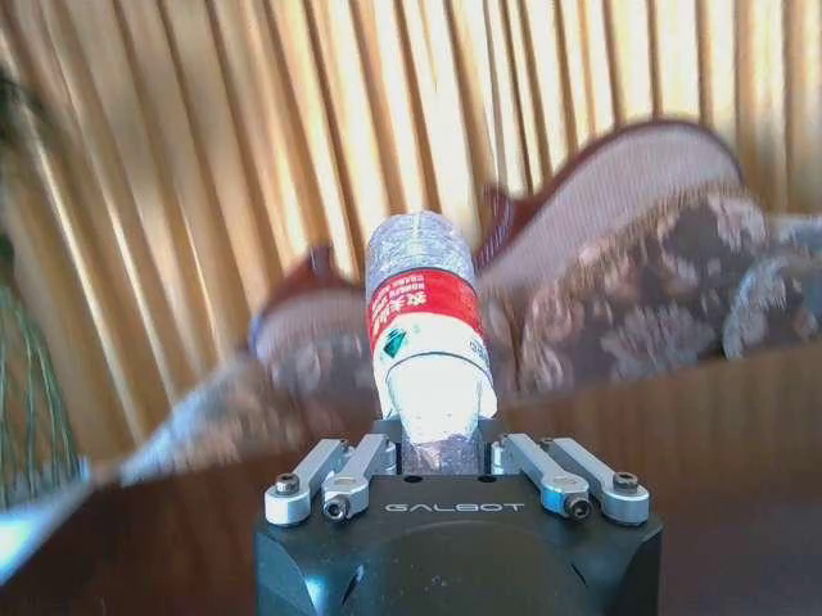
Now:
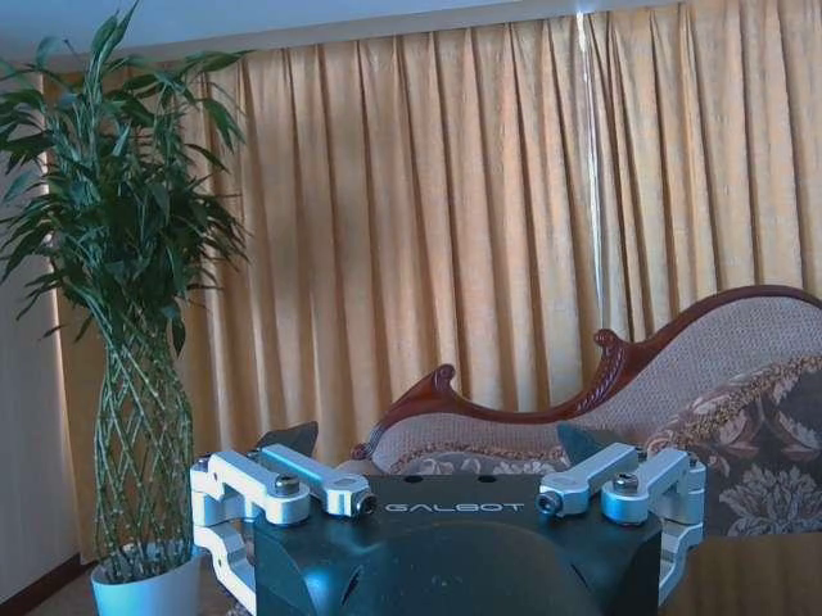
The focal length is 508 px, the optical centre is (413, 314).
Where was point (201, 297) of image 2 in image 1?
[44, 203]
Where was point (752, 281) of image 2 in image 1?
[650, 115]
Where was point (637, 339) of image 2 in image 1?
[535, 188]
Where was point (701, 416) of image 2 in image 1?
[587, 266]
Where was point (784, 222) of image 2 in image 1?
[683, 46]
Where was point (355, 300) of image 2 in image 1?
[226, 184]
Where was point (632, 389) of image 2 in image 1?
[522, 245]
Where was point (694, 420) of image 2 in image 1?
[580, 272]
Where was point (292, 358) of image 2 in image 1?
[168, 258]
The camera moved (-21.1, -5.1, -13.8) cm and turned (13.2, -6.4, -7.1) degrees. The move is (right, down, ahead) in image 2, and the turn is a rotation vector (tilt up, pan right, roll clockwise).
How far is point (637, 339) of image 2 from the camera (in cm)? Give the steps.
Same point in image 1: (535, 188)
Lens distortion: small
With the camera's turn undone = (535, 188) rotated by (-13.2, 6.4, 7.1) degrees = (601, 325)
Parallax in x = 601 - 637 = -36 px
Pixels from centre = 601 - 413 = 188 px
Depth = (focal length * move right - pixels from centre * move ahead) / parallax = (508 * (-21.1) - 188 * (-13.8)) / (-36) = (-10718.8 - (-2594.4)) / (-36) = -8124.4 / (-36) = 225.7 cm
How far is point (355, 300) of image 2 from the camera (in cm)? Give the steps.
Same point in image 1: (226, 184)
Lens distortion: small
With the camera's turn undone = (226, 184) rotated by (-13.2, 6.4, 7.1) degrees = (303, 289)
Parallax in x = 303 - 355 = -52 px
Pixels from centre = 303 - 413 = -110 px
Depth = (focal length * move right - pixels from centre * move ahead) / parallax = (508 * (-21.1) - (-110) * (-13.8)) / (-52) = (-10718.8 - 1518) / (-52) = -12236.8 / (-52) = 235.3 cm
